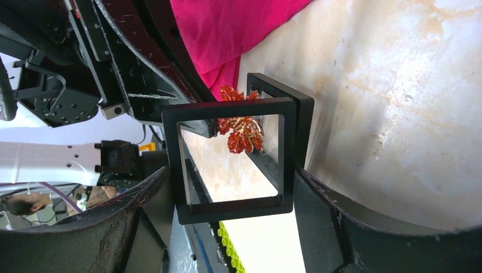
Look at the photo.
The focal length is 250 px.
- For a 3 cm opening, is the black square frame box seen at 195,213 narrow enough?
- nope
- How far from the camera would you say the black square frame box seen at 195,213 is (cm)?
- 14.3 cm
- How far is the cloth seen at 223,25 located from the black square frame box seen at 195,213 (cm)?
- 18.0 cm
- I'd like the distance from the camera to the cloth seen at 223,25. Use cm.
- 23.8 cm
